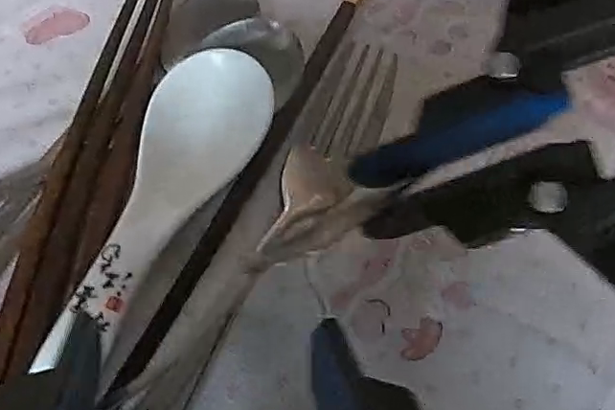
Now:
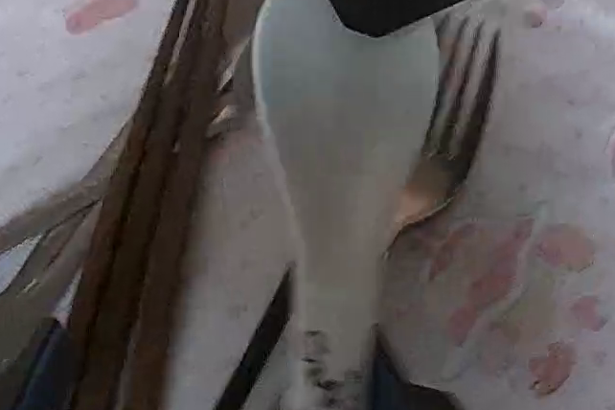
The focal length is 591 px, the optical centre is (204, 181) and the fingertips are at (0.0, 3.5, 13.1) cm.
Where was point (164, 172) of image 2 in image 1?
[97, 168]
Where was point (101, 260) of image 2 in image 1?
[39, 235]
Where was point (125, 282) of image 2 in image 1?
[60, 252]
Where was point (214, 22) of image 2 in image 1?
[152, 42]
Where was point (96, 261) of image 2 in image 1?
[35, 236]
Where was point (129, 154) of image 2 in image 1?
[67, 153]
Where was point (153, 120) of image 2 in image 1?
[89, 124]
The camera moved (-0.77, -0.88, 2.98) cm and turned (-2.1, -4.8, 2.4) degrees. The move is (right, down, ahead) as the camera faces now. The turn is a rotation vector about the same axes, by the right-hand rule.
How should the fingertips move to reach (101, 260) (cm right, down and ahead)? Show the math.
In image 1: (39, 235)
Lens distortion: small
Corrected for the turn = (39, 235) rotated by (2.1, 4.8, -2.4) degrees = (94, 218)
Shift in y = 218 - 260 = -42 px
Pixels from centre = 218 - 181 = 37 px
Depth = (focal length * move down - pixels from centre * move ahead) / shift = (591 * (-0.88) - 37 * 2.98) / (-42) = (-520.08 - 110.26) / (-42) = -630.34 / (-42) = 15.0 cm
Right of the camera = (x - centre x) * depth / focal length = (101 - 204) * 15.0 / 591 = -2.6 cm
Down from the camera = (y - centre y) * depth / focal length = (260 - 181) * 15.0 / 591 = 2.0 cm
Offset = (right, down, depth) - fingertips = (-2.6, 2.0, 15.0) - (0.0, 3.5, 13.1) = (-2.6, -1.5, 1.9) cm
Is that point where the fingertips would close? no
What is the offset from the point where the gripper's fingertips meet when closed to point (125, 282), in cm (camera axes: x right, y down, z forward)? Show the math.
In image 1: (60, 252)
Lens distortion: small
Corrected for the turn = (60, 252) rotated by (2.1, 4.8, -2.4) degrees = (115, 234)
Shift in y = 234 - 282 = -48 px
Pixels from centre = 234 - 181 = 53 px
Depth = (focal length * move down - pixels from centre * move ahead) / shift = (591 * (-0.88) - 53 * 2.98) / (-48) = (-520.08 - 157.94) / (-48) = -678.02 / (-48) = 14.1 cm
Right of the camera = (x - centre x) * depth / focal length = (125 - 204) * 14.1 / 591 = -1.9 cm
Down from the camera = (y - centre y) * depth / focal length = (282 - 181) * 14.1 / 591 = 2.4 cm
Offset = (right, down, depth) - fingertips = (-1.9, 2.4, 14.1) - (0.0, 3.5, 13.1) = (-1.9, -1.1, 1.0) cm
Is that point where the fingertips would close? maybe
